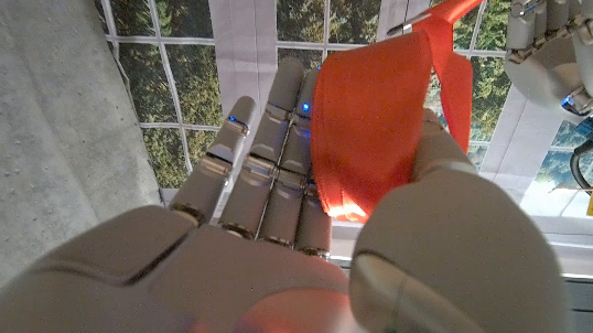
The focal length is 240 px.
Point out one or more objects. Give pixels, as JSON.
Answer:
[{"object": "ribbon", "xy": [373, 119]}]

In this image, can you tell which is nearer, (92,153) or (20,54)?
(20,54)

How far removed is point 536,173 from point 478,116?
9.62 inches

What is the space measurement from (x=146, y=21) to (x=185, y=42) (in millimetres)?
90

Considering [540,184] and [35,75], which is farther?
[540,184]

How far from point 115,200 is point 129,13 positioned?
47.0 cm

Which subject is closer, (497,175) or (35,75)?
(35,75)

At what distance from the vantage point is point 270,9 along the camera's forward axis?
581 mm

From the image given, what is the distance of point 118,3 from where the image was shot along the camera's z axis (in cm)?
61.7

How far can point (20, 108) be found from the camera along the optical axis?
534mm

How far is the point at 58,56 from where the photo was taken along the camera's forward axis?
607 mm

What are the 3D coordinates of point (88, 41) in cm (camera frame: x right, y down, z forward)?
(-52.4, -29.0, 67.5)

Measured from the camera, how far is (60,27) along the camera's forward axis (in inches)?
23.99

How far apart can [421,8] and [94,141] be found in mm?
864

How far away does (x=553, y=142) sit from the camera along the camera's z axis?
1.985 feet

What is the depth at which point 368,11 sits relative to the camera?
21.74 inches

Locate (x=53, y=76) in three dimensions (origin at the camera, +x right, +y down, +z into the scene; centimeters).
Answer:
(-54.1, -18.3, 59.6)

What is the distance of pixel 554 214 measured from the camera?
67.7cm
